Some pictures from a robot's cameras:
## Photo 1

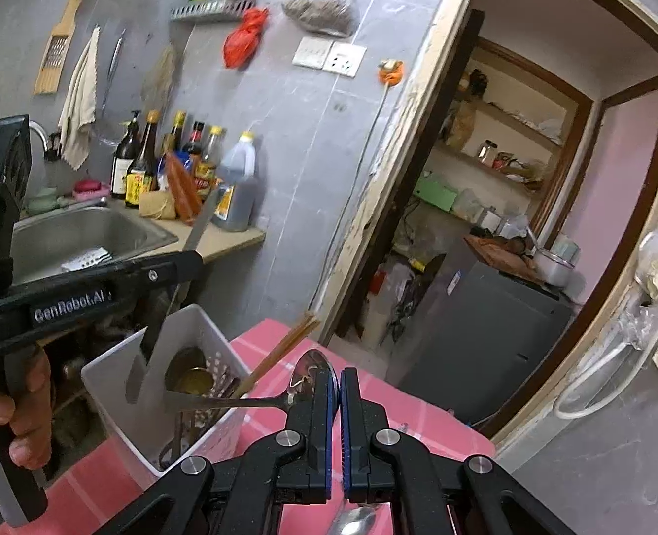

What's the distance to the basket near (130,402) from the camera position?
17.5 centimetres
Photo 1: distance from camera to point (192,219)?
68.3 centimetres
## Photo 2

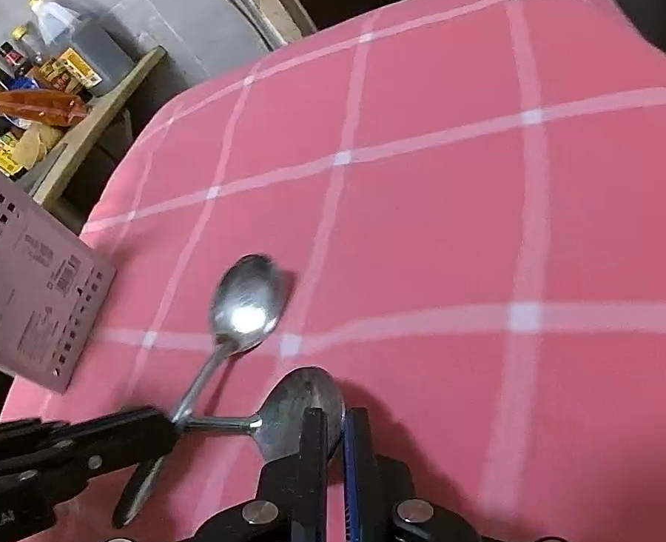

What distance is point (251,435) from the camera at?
16.3 centimetres
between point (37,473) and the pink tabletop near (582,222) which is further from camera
The pink tabletop near (582,222)
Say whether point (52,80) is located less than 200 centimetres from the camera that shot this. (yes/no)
Yes
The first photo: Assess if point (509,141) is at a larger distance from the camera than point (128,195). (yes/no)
Yes
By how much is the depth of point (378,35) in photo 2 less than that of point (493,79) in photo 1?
120.8 centimetres
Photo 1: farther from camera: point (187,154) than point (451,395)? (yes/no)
No
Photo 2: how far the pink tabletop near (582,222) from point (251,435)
14.3 centimetres
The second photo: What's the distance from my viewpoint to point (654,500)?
8.2 centimetres
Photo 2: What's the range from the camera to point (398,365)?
14.5 centimetres
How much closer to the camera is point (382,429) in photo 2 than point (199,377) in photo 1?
8.9 centimetres
